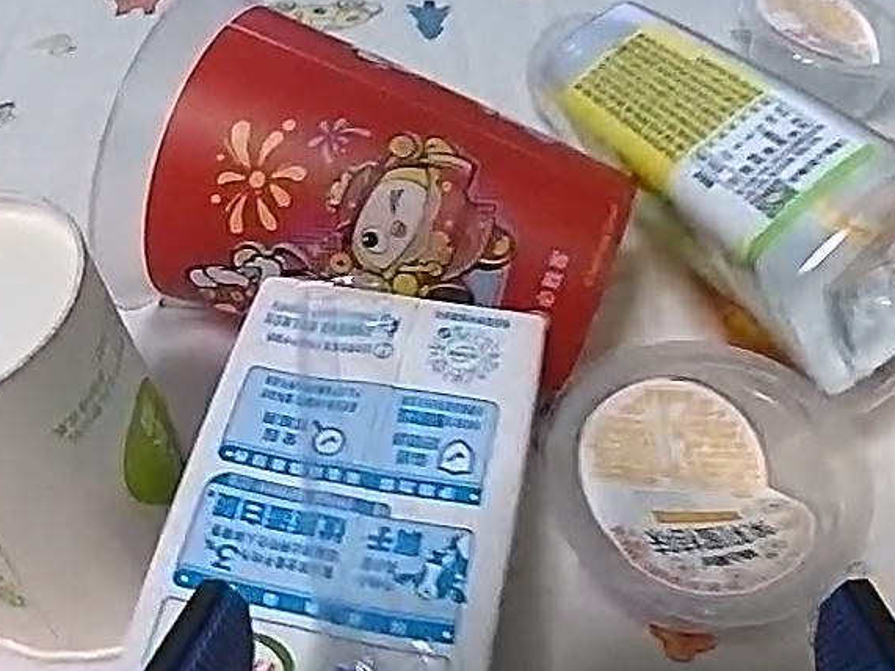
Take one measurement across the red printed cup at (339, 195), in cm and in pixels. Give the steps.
Real span ~ 11.4 cm
Edge pixels: (113, 114), (602, 289)
Span in pixels = sqrt((602 - 113)**2 + (289 - 114)**2) = 519 px
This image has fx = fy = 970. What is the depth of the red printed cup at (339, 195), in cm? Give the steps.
Depth = focal length * real span / span in pixels = 970 * 11.4 / 519 = 21.3 cm
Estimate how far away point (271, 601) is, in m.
0.160
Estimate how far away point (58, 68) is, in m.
0.328
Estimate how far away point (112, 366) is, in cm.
16.0
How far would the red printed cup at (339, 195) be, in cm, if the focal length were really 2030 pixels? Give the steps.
Depth = focal length * real span / span in pixels = 2030 * 11.4 / 519 = 44.6 cm
